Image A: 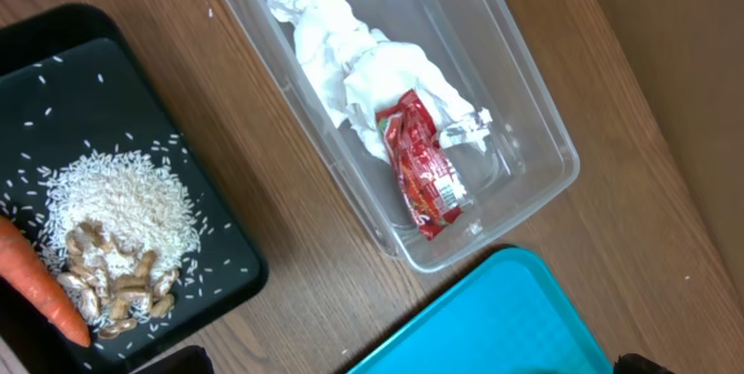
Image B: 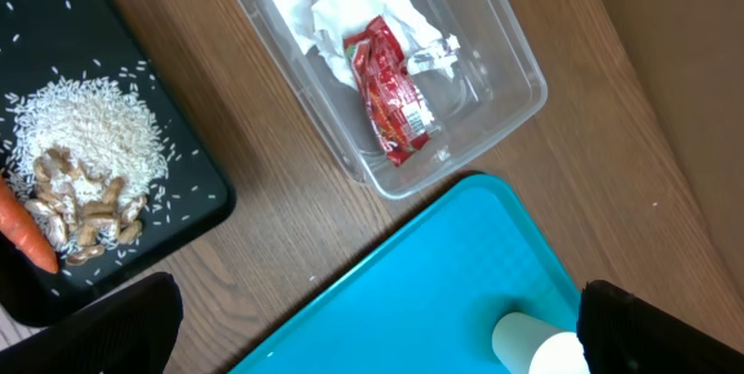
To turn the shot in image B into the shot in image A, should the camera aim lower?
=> no
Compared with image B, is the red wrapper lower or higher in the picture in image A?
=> lower
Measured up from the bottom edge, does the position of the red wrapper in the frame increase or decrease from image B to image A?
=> decrease
